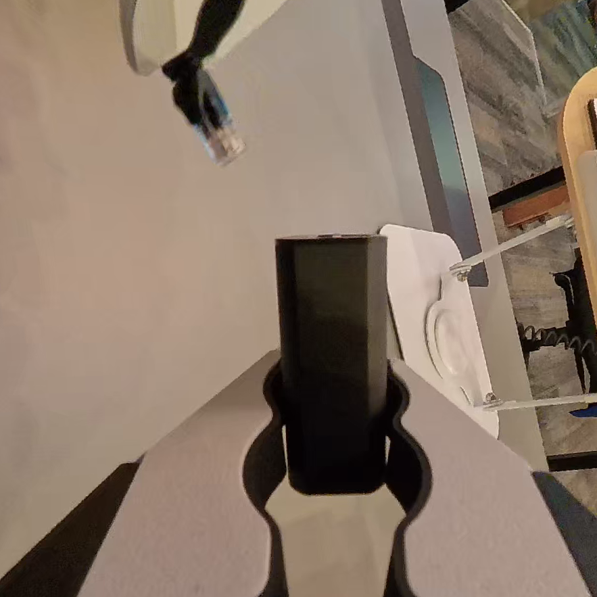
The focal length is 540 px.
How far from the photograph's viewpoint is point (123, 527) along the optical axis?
7.8 centimetres

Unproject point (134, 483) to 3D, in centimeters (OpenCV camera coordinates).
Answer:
(-2.7, 3.1, 8.7)

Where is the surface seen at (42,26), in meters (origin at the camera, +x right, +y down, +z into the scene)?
(-0.120, -0.124, 0.304)

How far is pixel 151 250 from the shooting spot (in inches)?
12.11

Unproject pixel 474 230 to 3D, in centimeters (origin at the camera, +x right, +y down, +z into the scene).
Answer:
(21.3, -7.4, 66.7)

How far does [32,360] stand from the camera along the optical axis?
24.1 centimetres

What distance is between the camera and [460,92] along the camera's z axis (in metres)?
0.744

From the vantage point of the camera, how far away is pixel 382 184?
522 millimetres

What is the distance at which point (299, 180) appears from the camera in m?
0.426

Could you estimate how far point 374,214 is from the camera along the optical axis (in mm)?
497

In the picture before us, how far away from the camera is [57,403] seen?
0.242 metres

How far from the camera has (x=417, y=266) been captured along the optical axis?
0.522m
